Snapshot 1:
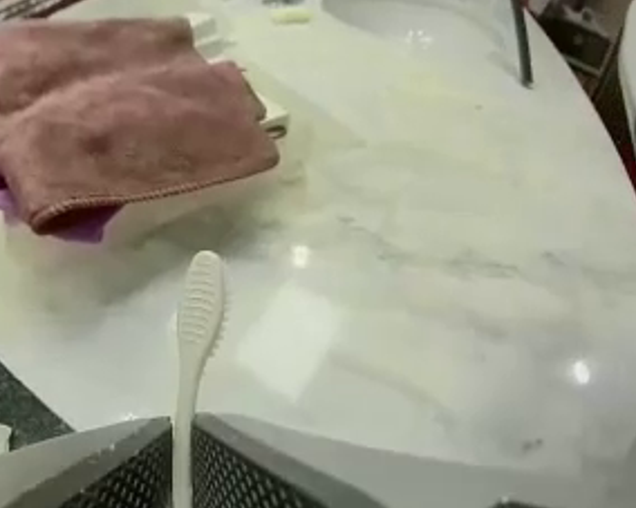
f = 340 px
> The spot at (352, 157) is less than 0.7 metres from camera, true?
yes
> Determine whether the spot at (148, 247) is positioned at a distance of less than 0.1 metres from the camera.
no
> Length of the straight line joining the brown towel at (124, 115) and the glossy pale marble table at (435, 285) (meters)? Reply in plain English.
It comes to 0.20 metres.
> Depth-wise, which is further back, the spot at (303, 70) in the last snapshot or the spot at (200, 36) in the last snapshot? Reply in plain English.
The spot at (303, 70) in the last snapshot is further.
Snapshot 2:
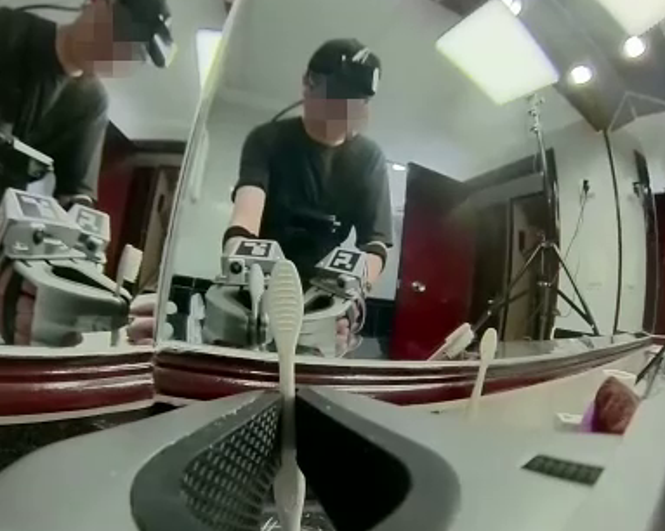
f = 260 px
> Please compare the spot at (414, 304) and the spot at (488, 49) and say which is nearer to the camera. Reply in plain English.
the spot at (488, 49)
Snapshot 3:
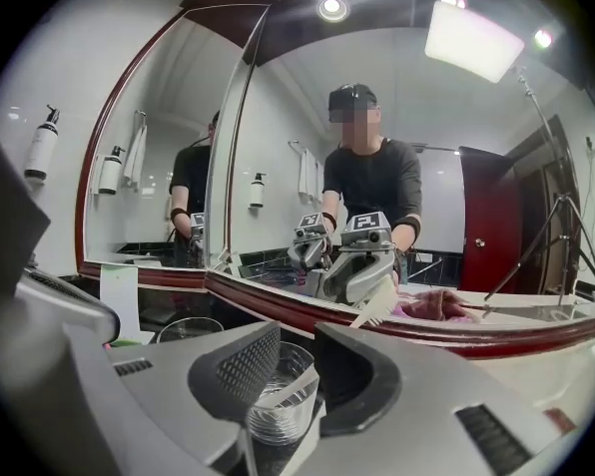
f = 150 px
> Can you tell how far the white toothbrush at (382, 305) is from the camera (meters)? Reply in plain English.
The camera is 0.10 metres from the white toothbrush at (382, 305).
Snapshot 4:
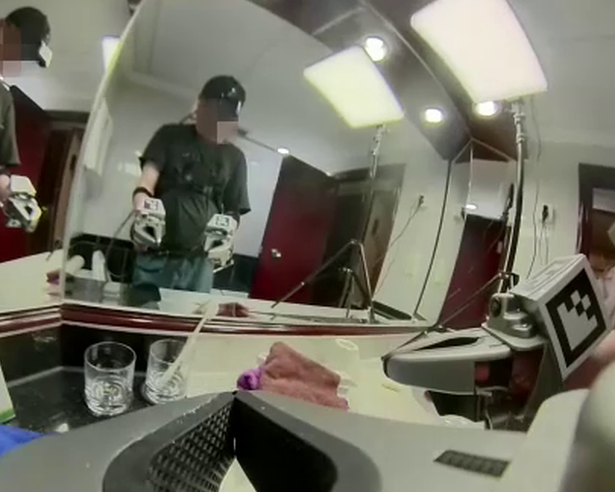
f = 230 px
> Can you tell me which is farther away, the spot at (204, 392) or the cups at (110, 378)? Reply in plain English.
The spot at (204, 392) lies farther out.
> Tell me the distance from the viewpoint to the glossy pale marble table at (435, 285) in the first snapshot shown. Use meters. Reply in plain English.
Around 0.22 metres.
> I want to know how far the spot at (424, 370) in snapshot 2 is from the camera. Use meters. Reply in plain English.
I'd say 0.22 metres.
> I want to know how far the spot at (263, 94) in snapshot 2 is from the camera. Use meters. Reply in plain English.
The camera is 1.57 metres from the spot at (263, 94) in snapshot 2.
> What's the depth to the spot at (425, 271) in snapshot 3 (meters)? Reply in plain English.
It's about 1.72 metres away.
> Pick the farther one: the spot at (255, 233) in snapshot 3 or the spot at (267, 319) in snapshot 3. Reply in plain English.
The spot at (255, 233) in snapshot 3 is farther.
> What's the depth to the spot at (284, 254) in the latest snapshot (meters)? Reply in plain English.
Somewhere near 2.08 metres.
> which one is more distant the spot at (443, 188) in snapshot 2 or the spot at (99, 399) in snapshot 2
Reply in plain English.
The spot at (443, 188) in snapshot 2, it's more distant.
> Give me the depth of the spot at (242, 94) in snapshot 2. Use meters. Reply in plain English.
It's roughly 1.52 metres from the lens.
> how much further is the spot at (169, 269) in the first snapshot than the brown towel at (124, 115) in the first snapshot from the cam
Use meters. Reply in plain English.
I'd say 0.05 metres.
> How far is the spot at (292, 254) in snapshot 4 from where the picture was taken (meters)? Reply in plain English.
Around 2.13 metres.
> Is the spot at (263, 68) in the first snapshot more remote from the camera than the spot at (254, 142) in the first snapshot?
yes
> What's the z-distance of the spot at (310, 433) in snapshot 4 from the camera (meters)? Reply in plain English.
The spot at (310, 433) in snapshot 4 sits about 0.06 metres away.
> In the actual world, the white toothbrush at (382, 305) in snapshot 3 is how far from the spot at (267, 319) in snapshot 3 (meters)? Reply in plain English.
It comes to 0.13 metres.
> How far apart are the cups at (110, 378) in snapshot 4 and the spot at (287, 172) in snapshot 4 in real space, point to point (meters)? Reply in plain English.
It comes to 2.01 metres.
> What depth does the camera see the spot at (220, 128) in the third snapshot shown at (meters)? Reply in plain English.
The camera is 0.24 metres from the spot at (220, 128) in the third snapshot shown.
